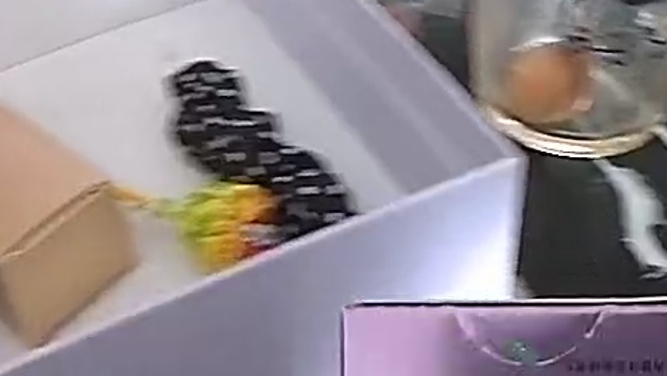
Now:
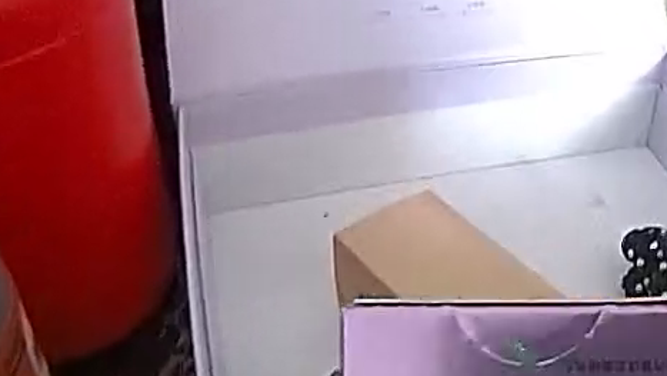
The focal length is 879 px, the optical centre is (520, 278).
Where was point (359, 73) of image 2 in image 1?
out of view
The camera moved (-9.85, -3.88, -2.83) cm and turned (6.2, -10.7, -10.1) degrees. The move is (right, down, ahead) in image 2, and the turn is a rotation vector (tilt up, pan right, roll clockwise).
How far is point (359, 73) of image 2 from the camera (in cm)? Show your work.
Same point in image 1: out of view, so can't triangulate
Depth by eye: about 34.9 cm
